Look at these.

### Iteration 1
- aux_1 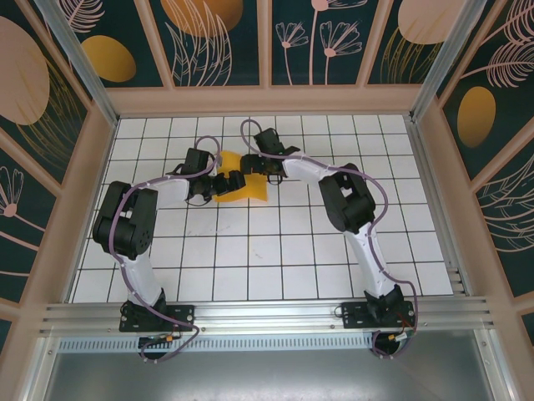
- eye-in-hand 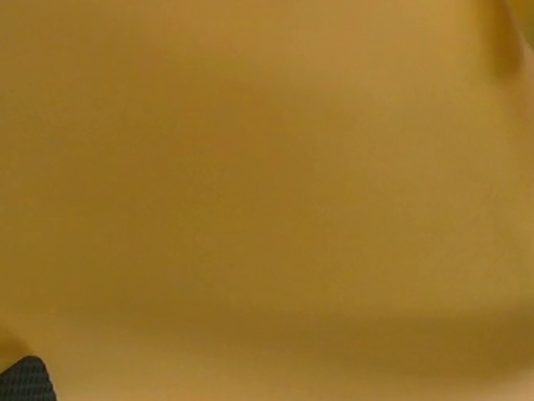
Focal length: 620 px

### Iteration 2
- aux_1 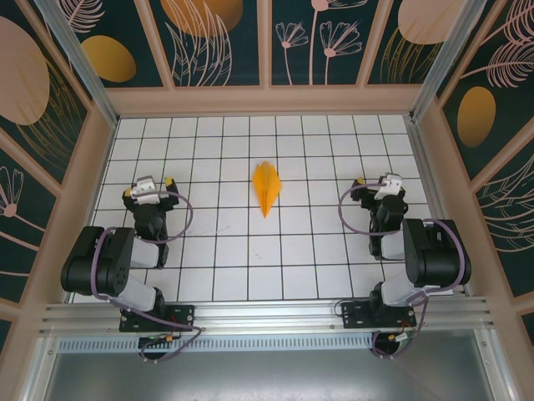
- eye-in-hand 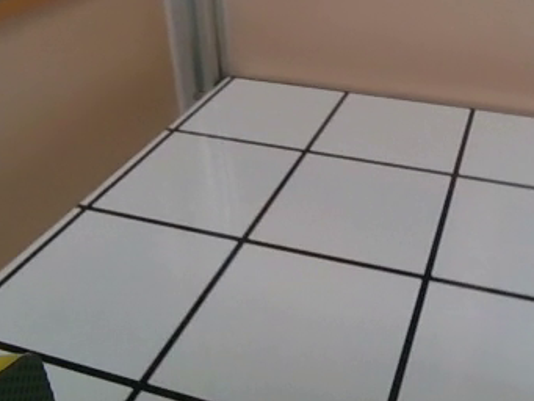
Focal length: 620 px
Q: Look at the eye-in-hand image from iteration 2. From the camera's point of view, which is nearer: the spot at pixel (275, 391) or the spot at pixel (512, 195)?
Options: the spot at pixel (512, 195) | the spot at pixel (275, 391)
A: the spot at pixel (275, 391)
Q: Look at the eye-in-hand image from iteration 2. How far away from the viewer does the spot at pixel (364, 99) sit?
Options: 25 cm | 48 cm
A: 48 cm
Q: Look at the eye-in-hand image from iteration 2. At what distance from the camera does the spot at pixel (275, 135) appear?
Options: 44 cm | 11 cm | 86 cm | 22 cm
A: 44 cm
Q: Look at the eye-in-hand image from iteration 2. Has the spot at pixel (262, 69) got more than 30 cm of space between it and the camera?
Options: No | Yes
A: Yes
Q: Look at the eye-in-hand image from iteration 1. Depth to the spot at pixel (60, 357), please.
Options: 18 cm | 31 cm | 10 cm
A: 10 cm
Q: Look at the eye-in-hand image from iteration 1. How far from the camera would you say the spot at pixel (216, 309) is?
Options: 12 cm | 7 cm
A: 12 cm
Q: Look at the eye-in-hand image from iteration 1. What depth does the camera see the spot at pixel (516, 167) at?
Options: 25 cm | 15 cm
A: 15 cm
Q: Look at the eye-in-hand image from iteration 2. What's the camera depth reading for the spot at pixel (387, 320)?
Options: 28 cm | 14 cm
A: 28 cm
